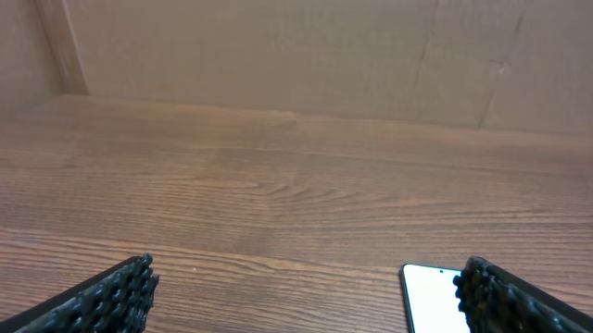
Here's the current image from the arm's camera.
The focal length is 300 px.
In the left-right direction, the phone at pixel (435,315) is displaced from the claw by 117 millimeters right.
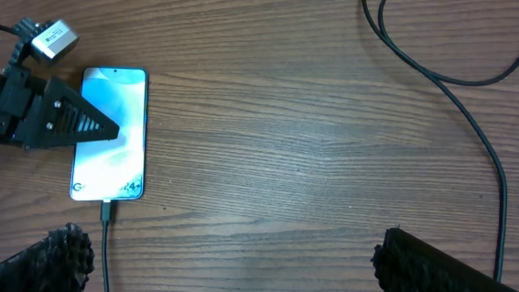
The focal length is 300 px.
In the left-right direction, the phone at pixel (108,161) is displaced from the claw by 151 millimeters left.
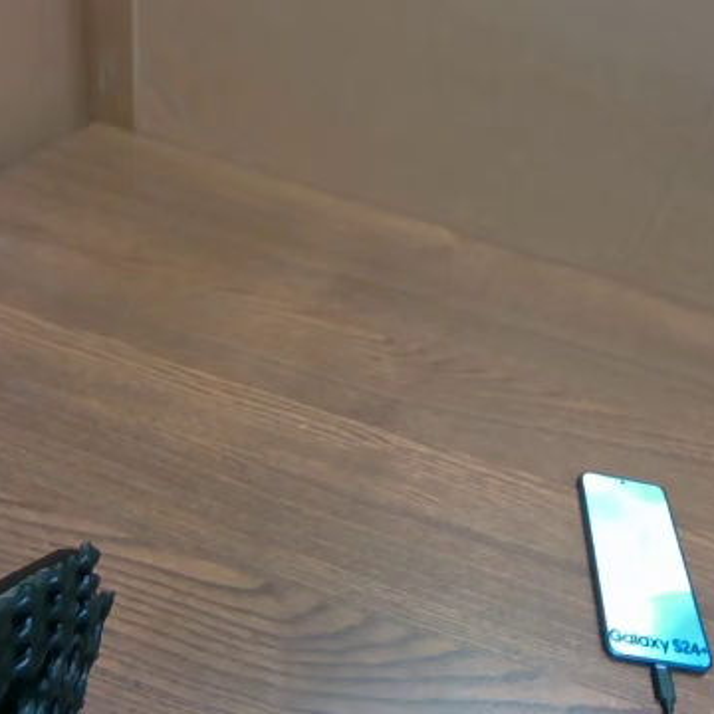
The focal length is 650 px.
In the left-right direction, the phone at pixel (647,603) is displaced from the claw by 170 millimeters right.
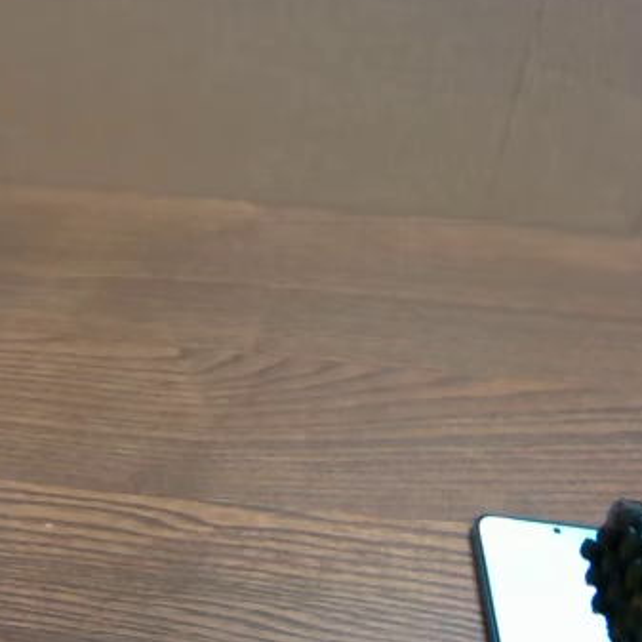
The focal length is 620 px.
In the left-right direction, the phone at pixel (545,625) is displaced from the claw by 116 millimeters right.
